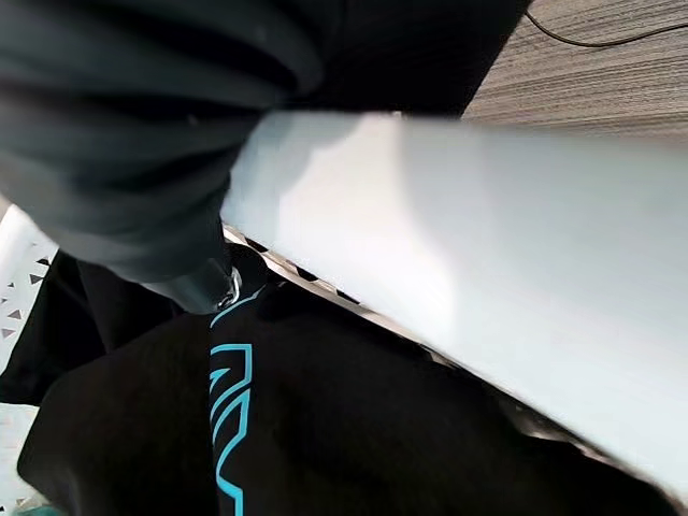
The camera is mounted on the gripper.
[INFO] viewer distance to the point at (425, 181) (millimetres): 59
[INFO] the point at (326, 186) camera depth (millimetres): 69
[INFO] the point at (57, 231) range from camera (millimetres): 61
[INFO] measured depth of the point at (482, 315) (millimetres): 61
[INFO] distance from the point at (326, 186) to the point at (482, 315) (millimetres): 38
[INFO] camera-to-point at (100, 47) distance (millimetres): 43
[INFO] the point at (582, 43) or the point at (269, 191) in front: point at (269, 191)
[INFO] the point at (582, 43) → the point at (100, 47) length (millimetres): 780
